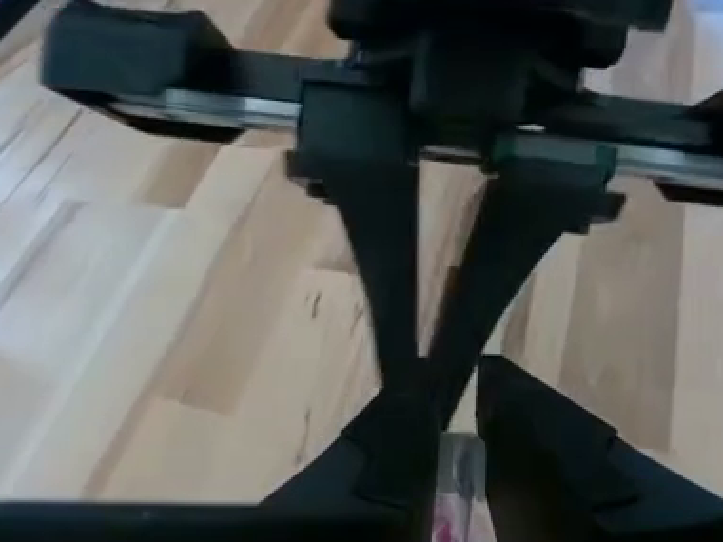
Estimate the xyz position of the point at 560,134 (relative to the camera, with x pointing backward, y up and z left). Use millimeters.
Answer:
(-140, 32, -46)

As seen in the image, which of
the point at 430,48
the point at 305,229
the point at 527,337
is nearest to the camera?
the point at 430,48

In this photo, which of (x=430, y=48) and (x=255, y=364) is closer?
(x=430, y=48)

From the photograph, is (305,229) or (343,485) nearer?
(343,485)

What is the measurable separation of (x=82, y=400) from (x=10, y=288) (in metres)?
0.10

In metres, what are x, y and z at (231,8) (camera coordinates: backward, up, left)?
(-0.496, 0.209, 0.103)

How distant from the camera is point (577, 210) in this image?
0.13 m

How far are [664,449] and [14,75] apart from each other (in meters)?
0.54

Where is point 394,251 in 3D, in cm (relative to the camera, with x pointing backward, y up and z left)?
(-14.2, 0.4, -0.8)

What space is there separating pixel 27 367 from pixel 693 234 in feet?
1.10

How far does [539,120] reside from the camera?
0.14m

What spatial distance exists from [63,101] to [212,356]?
0.919 ft

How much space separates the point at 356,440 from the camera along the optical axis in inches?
2.81

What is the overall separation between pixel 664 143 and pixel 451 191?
0.643 feet

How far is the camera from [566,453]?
0.218 ft

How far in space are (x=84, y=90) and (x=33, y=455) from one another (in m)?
0.22

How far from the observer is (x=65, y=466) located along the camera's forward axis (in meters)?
0.28

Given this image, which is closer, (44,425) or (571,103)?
(571,103)

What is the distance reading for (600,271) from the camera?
0.28 metres

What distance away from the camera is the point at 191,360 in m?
0.30

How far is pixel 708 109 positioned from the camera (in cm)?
13.7

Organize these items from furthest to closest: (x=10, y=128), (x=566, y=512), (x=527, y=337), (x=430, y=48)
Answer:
(x=10, y=128), (x=527, y=337), (x=430, y=48), (x=566, y=512)

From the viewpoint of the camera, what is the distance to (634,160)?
0.14 meters
